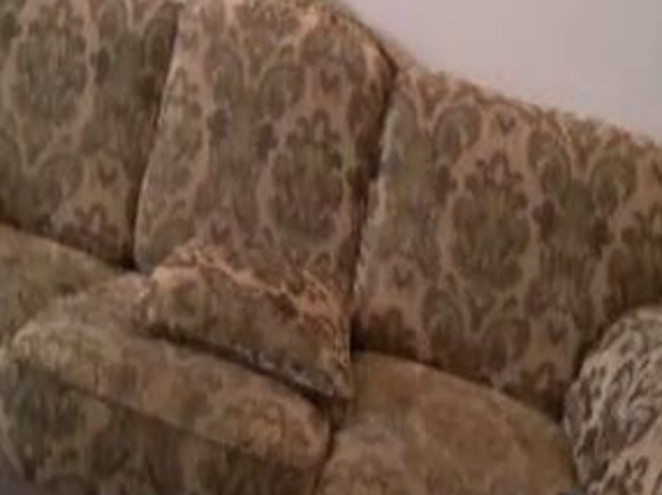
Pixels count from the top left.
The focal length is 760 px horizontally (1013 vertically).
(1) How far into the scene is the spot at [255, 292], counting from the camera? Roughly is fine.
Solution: Somewhere near 1.5 m.
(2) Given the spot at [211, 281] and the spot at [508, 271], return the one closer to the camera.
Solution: The spot at [211, 281], I think.
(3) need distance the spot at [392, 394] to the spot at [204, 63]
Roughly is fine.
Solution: I get 0.8 m.
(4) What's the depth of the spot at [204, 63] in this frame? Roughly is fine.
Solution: Around 1.8 m.
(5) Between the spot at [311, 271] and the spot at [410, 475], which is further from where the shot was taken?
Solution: I'd go with the spot at [311, 271].
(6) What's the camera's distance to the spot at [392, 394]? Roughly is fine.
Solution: About 1.6 m.
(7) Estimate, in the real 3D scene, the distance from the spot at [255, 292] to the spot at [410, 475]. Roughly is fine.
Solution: It's about 0.4 m.
